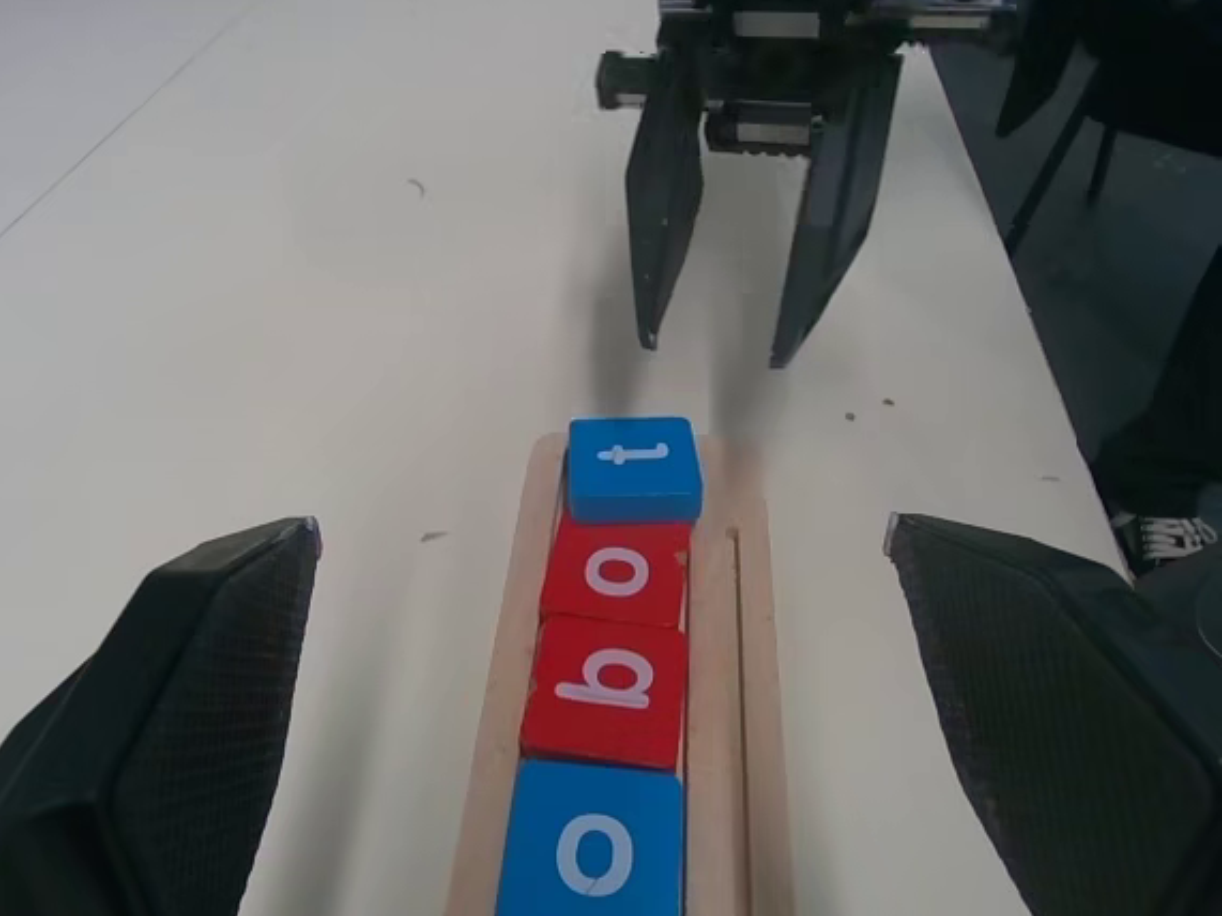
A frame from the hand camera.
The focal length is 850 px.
> Tell me how wide the red block at pixel (606, 700) is.
3.0cm.
> How far would I have to move to get from the wooden tray at pixel (739, 887) to the red block at pixel (606, 700) in a straight line?
4.0cm.
> How far is the wooden tray at pixel (739, 887) from where the picture was taken?
14.8cm.
